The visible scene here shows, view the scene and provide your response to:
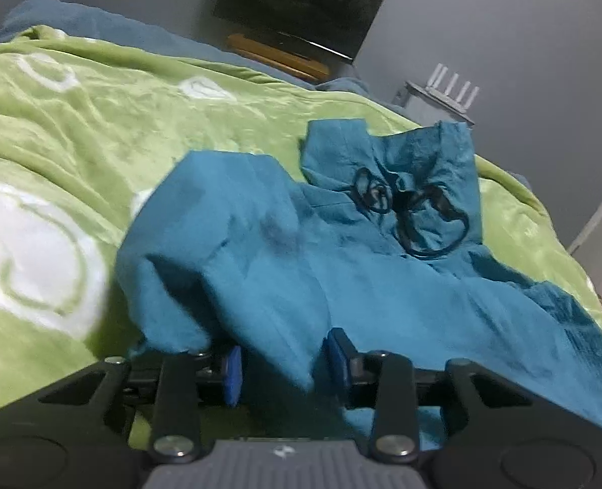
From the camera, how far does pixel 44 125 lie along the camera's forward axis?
1.084ft

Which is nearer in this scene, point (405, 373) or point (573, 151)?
point (405, 373)

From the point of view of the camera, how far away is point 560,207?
225.8cm

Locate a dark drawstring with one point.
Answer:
(404,212)

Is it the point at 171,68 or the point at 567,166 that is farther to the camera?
the point at 567,166

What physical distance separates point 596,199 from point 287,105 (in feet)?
8.879

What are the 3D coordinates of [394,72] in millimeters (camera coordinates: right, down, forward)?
(528, -951, 1884)

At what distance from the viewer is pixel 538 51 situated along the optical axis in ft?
5.550

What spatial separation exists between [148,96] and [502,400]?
0.591m

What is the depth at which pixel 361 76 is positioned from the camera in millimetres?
1914

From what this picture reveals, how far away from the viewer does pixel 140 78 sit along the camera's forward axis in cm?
55.6

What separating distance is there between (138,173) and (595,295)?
3.083 ft

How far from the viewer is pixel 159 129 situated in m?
0.490

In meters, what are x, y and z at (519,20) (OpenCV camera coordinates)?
(1.286, -1.298, 1.611)

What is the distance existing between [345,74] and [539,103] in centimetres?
125.0

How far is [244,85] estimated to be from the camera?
2.383 feet

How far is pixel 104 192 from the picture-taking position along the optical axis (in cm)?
35.7

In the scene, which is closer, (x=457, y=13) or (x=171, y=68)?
(x=171, y=68)

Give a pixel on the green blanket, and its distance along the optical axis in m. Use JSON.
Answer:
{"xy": [21, 152], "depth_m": 0.244}
